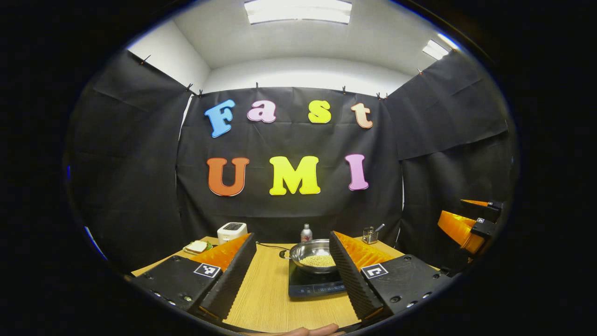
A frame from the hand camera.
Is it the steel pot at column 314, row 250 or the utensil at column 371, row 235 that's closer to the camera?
steel pot
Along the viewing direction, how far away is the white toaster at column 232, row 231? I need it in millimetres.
635
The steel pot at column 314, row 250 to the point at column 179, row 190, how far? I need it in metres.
1.005
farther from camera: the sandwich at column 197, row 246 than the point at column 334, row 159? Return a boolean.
False
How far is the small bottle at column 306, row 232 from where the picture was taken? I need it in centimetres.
69.0
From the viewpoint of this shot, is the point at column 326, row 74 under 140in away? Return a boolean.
True
